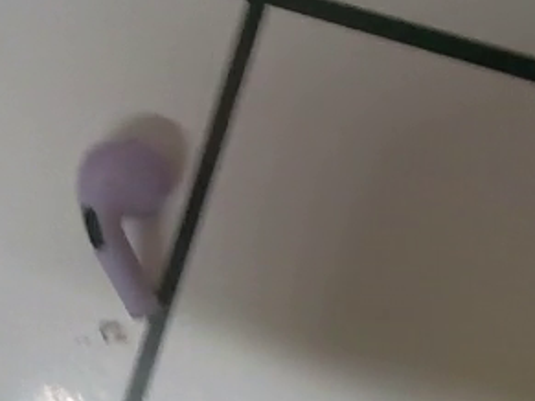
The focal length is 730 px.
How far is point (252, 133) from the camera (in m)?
0.13
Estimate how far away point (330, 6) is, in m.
0.13
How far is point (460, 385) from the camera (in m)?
0.12
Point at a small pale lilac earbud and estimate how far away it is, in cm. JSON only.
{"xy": [125, 177], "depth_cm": 13.2}
